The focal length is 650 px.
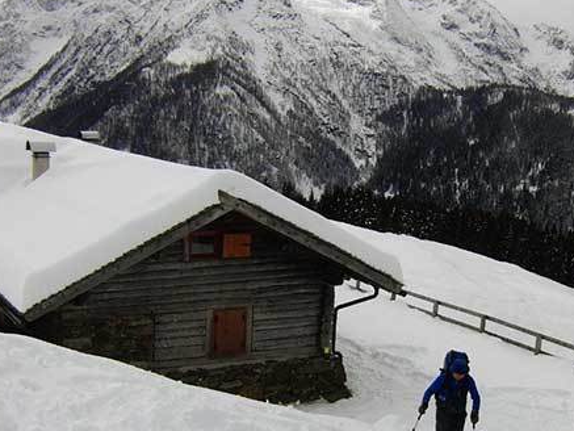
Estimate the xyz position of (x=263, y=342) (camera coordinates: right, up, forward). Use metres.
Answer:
(-0.53, -2.90, 15.00)

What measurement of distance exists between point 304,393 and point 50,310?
611cm

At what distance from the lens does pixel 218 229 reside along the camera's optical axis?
14352mm

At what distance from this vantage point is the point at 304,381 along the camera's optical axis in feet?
50.3

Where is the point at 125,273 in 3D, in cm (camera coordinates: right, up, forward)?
(-333, -121, 1371)

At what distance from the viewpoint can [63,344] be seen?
1330cm

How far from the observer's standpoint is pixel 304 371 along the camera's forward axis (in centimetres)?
1534

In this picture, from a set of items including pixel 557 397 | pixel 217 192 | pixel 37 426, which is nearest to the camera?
pixel 37 426

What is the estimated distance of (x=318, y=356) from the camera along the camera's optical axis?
611 inches

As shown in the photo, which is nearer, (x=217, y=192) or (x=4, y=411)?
(x=4, y=411)

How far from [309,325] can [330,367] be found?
1.17m

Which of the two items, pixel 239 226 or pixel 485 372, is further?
pixel 485 372

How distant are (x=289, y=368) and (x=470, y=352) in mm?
7730

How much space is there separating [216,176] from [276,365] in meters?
4.76

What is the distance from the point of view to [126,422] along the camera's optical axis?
27.1 ft

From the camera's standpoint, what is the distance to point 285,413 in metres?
10.2

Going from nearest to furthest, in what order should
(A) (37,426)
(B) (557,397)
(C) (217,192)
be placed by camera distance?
1. (A) (37,426)
2. (C) (217,192)
3. (B) (557,397)

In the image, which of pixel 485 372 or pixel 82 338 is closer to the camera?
pixel 82 338

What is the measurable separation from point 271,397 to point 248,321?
1827 millimetres

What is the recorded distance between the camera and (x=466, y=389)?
954 cm

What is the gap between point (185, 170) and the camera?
15.5 metres

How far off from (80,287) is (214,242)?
3.12 metres

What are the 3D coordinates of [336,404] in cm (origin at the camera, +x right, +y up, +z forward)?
(119, -446, 1541)
